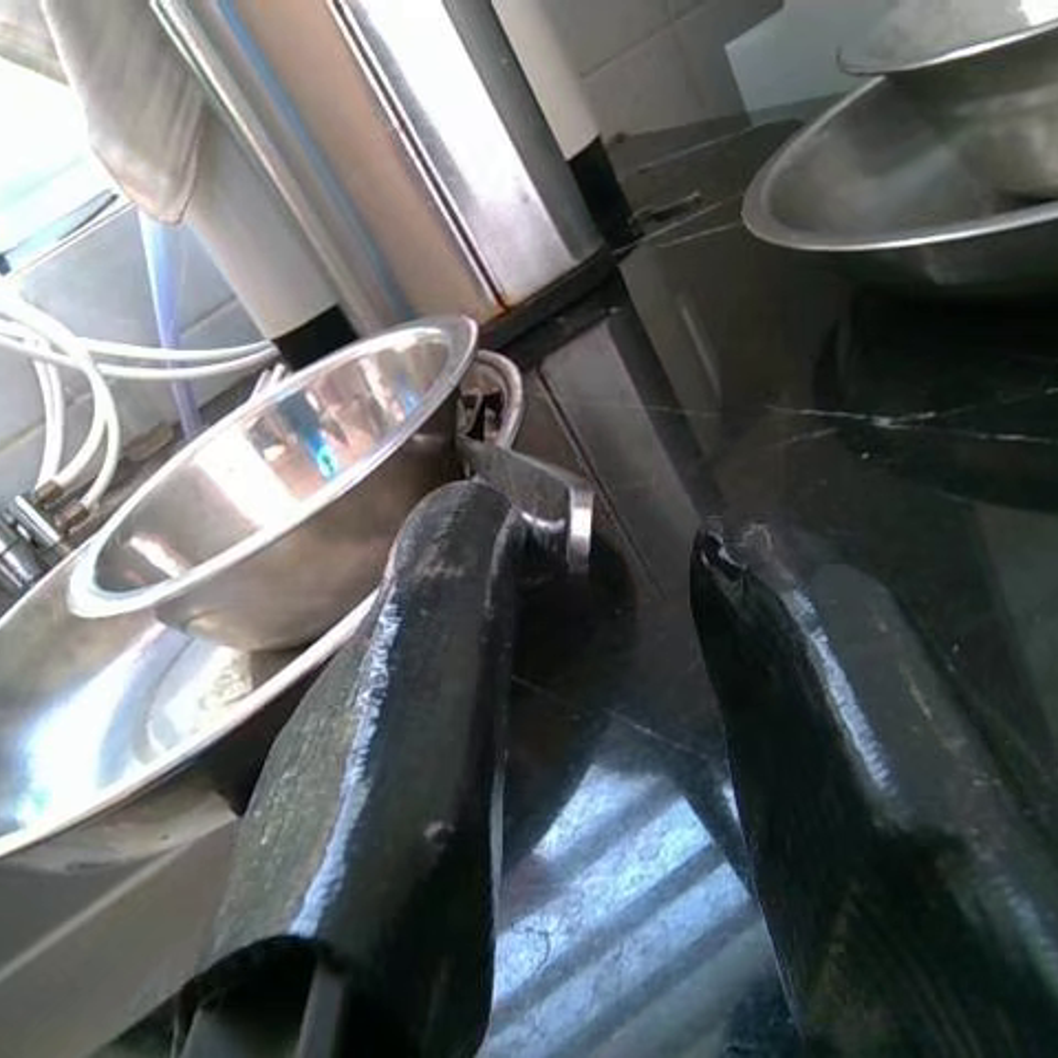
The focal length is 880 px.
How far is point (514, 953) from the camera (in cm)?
12.4
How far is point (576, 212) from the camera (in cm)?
37.6
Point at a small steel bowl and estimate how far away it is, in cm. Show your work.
Pixel: (322, 512)
Endpoints: (162, 620), (476, 346)
Span in the image = √((476 - 162)² + (620 - 346)²) = 417 px
Real span ≈ 10.2 cm
Distance = focal length × real span / span in the image = 880 × 10.2 / 417 = 21.5 cm
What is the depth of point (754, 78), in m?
0.53
